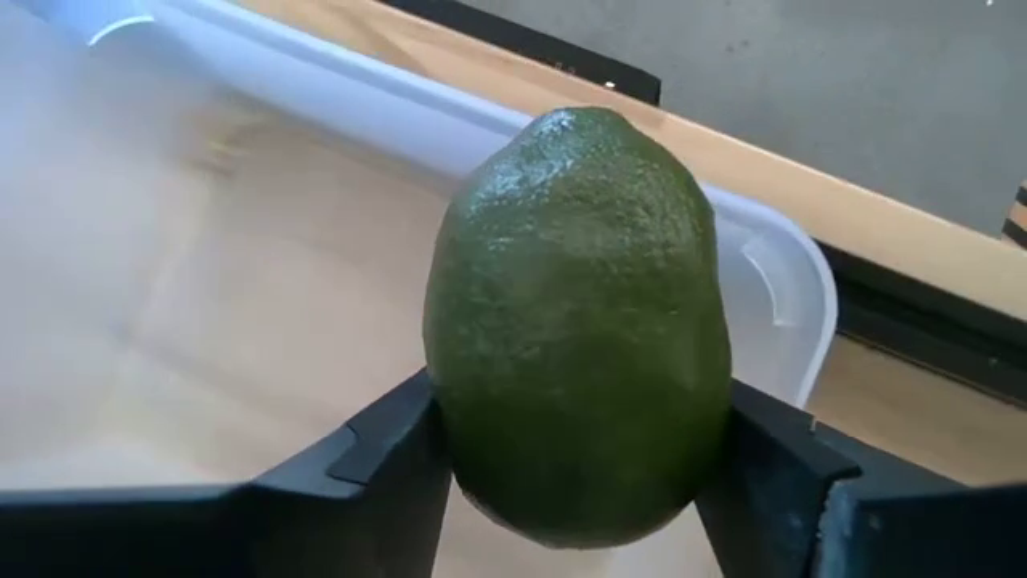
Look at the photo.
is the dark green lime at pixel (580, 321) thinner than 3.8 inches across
yes

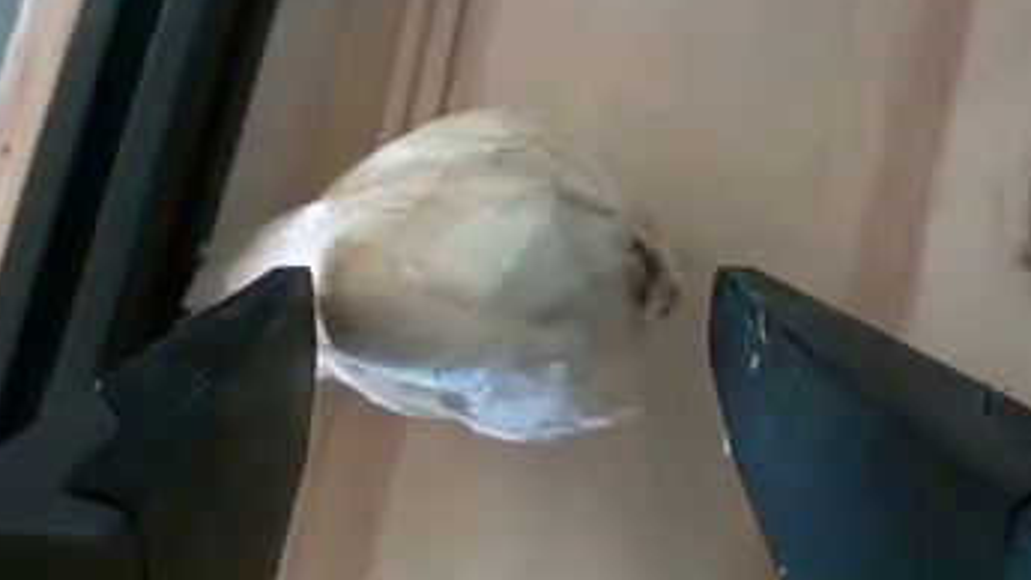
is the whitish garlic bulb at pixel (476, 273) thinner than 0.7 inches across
no

